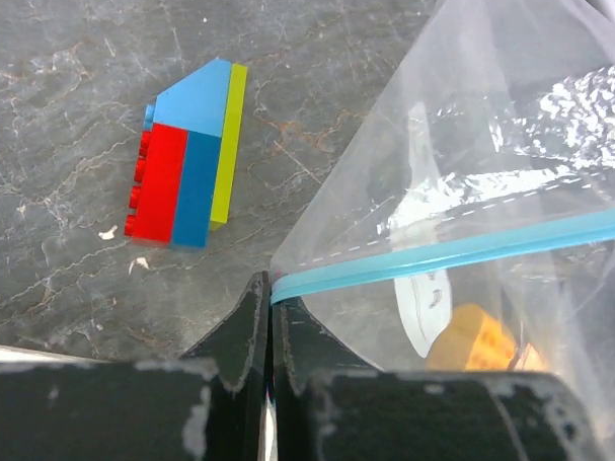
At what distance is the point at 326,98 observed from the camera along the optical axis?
1.036 feet

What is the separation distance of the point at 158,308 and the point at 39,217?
0.08 meters

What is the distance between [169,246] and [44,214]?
7.0cm

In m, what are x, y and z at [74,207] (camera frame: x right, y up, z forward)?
(-0.131, 0.013, 0.237)

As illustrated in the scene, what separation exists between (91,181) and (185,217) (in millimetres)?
63

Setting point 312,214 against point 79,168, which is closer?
point 79,168

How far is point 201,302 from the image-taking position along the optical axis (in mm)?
259

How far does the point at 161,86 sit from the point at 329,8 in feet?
0.48

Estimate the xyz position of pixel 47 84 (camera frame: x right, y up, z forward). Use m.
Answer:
(-0.149, 0.084, 0.239)

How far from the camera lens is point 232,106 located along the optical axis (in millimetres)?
251

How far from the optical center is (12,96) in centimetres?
23.1

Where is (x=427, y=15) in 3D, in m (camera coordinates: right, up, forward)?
(0.098, 0.178, 0.368)

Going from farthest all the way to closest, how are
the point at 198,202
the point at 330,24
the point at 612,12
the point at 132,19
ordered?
the point at 612,12, the point at 330,24, the point at 132,19, the point at 198,202

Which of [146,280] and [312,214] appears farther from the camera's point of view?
[312,214]

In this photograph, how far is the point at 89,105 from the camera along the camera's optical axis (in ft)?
0.81

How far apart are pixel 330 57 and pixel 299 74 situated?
3.1 centimetres

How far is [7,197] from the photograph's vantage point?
22.3 cm

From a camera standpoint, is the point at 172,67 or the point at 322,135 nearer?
the point at 172,67

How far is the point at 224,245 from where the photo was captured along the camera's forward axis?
270mm

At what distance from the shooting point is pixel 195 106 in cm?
24.2

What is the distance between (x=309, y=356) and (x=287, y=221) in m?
0.21

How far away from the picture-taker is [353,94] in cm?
32.6

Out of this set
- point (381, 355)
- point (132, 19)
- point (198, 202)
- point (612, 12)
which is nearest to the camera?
point (198, 202)
